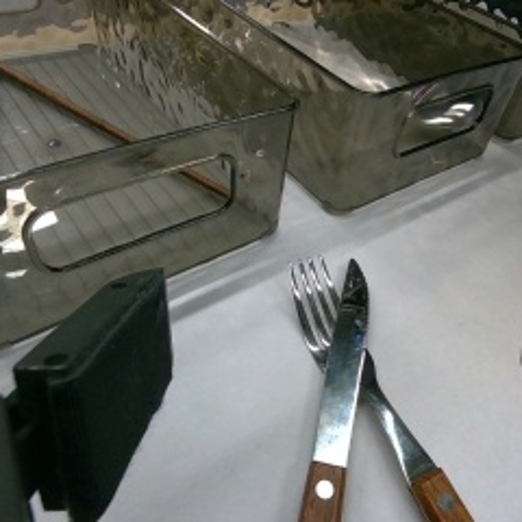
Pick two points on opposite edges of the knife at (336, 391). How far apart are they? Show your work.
True size ≈ 1.4 cm
Edges: (324, 389), (358, 396)
Size in the image = sqrt((358 - 324)^2 + (396 - 389)^2) = 35 px
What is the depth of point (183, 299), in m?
0.218
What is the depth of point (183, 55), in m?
0.271
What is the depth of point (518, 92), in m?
0.339
